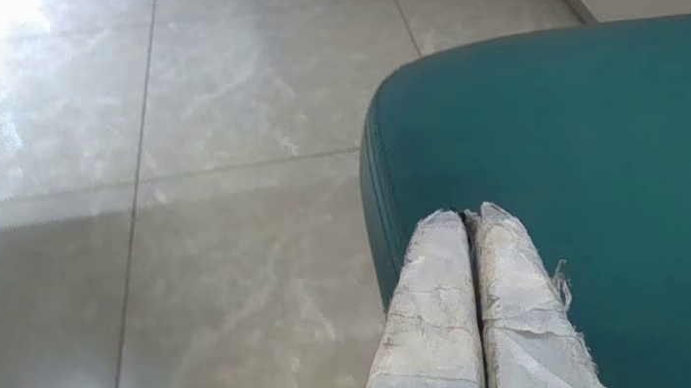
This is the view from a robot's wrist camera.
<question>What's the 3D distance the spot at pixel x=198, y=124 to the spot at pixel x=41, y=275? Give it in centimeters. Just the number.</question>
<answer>42.9</answer>
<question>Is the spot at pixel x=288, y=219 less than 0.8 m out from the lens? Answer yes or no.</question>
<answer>No</answer>
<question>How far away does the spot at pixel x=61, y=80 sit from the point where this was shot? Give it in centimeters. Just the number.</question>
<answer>147.9</answer>
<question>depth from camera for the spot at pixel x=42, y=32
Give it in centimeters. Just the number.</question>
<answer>163.4</answer>
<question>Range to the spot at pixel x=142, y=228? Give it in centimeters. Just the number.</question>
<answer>111.9</answer>
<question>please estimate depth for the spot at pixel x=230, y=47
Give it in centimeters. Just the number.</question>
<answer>153.6</answer>
